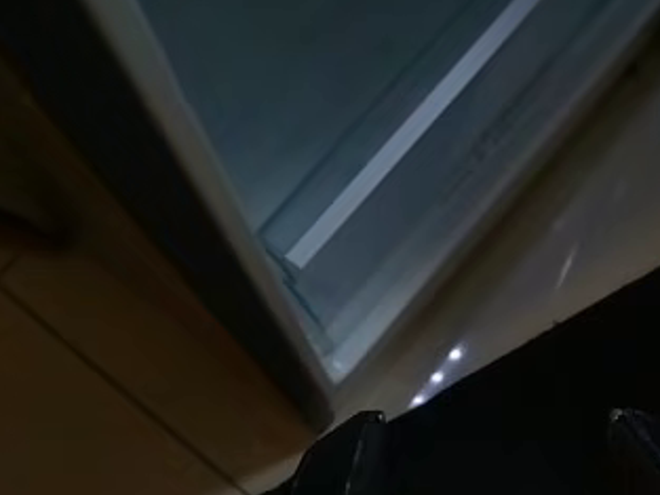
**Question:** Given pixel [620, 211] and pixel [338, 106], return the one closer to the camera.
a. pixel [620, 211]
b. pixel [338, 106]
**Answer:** b

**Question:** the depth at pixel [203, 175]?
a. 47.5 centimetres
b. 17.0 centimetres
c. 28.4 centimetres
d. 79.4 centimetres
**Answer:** c

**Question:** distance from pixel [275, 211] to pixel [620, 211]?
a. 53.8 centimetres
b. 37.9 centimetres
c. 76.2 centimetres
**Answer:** b

